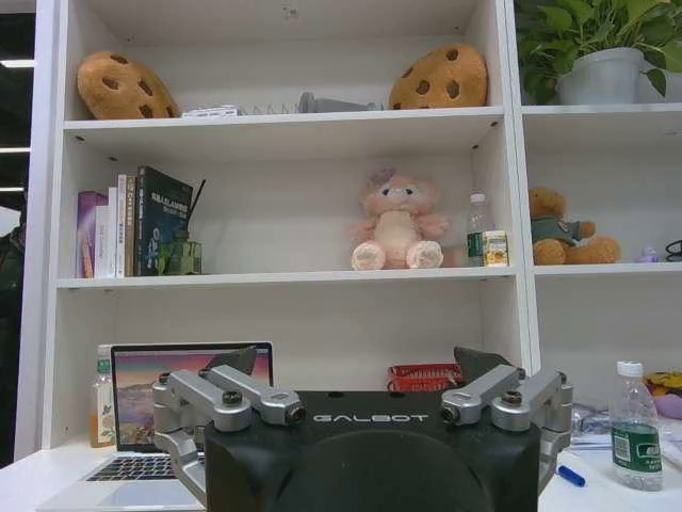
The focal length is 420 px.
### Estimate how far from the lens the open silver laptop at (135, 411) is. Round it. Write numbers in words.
Seventy-seven centimetres.

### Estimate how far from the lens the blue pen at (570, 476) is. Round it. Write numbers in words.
Sixty-three centimetres.

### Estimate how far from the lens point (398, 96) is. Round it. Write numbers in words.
One hundred seven centimetres.

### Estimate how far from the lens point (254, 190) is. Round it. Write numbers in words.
One hundred twelve centimetres.

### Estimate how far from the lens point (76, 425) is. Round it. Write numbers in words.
Ninety-one centimetres.

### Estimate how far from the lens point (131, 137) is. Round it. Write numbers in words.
Ninety-five centimetres.

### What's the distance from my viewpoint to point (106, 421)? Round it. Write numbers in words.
Eighty-four centimetres.

